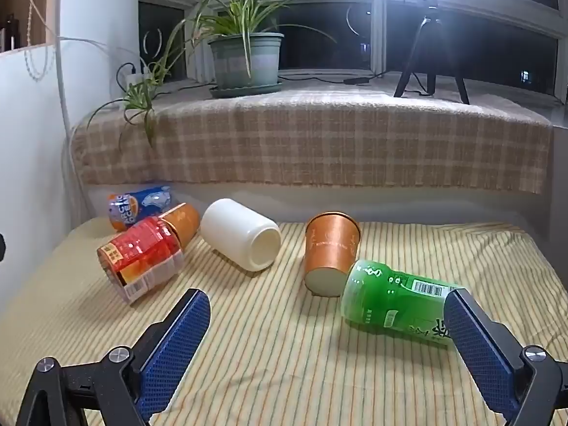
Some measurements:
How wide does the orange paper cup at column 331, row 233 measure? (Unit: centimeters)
5.7 centimetres

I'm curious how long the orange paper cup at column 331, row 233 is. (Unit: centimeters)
10.2 centimetres

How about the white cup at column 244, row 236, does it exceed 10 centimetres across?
no

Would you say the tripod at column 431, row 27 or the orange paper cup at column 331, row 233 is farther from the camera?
the tripod

